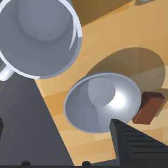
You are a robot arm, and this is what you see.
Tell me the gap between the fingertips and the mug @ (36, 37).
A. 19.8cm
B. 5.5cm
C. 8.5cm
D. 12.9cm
D.
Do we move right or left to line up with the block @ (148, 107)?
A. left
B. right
B.
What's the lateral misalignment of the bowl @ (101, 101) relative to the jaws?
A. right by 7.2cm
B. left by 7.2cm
A.
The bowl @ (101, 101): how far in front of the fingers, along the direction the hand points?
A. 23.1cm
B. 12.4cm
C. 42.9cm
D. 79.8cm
B.
